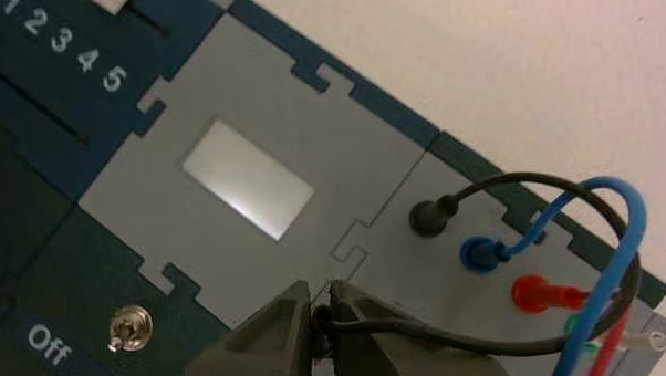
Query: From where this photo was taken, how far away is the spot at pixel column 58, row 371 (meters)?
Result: 0.169 m
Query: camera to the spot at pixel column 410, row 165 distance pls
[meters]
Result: 0.183 m
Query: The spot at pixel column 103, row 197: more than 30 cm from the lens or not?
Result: No
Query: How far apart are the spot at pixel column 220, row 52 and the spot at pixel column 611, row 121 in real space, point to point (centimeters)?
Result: 21.7 cm
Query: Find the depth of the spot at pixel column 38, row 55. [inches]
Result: 7.5 in
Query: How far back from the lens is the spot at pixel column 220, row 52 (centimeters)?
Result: 19.0 cm
